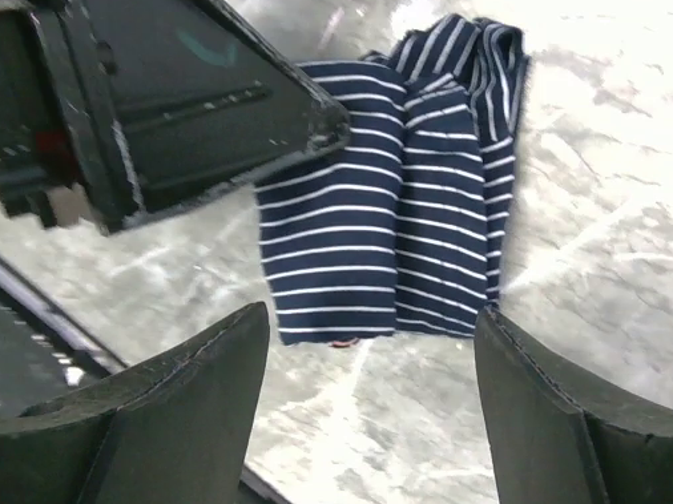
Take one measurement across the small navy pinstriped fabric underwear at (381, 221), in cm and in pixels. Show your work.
Physical span ≈ 10.7 cm
Edges: (369, 336), (401, 40)
Span in pixels = √((401 - 369)² + (336 - 40)²) = 298 px
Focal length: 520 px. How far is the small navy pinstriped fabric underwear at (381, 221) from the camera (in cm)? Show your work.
Distance from the camera = focal length × physical span / span in pixels = 520 × 10.7 / 298 = 18.7 cm
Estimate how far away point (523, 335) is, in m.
0.12
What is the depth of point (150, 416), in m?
0.08
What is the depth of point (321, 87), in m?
0.18
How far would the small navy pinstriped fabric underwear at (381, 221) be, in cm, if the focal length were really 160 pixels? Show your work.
Distance from the camera = focal length × physical span / span in pixels = 160 × 10.7 / 298 = 5.7 cm
